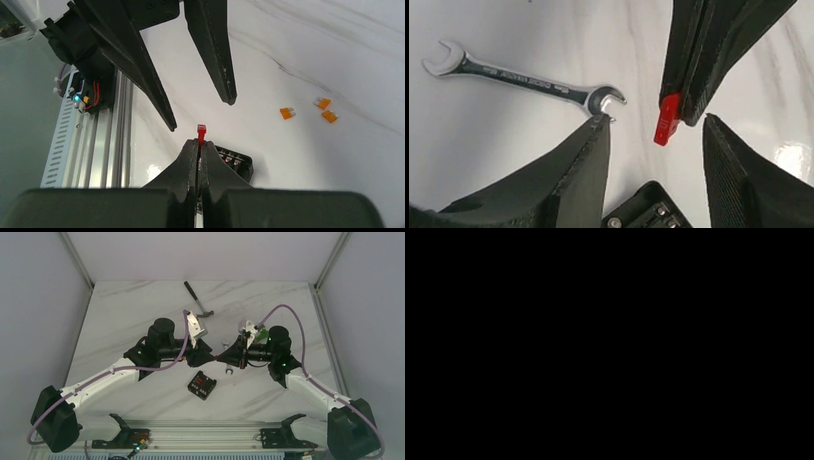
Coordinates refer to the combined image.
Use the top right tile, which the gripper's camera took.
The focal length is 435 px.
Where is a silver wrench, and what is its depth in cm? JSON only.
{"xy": [523, 82], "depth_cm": 36.8}
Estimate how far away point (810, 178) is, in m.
0.37
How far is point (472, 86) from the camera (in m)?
0.36
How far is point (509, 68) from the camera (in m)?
0.37
